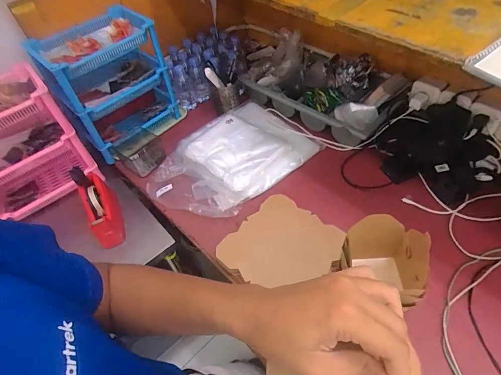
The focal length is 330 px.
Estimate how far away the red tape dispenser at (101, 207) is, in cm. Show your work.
Edges: (77, 166), (109, 248)
True size ≈ 24.1 cm
Size in the image = √((109 − 77)² + (248 − 166)²) = 88 px
Depth = focal length × true size ÷ size in the image = 330 × 24.1 ÷ 88 = 90.4 cm
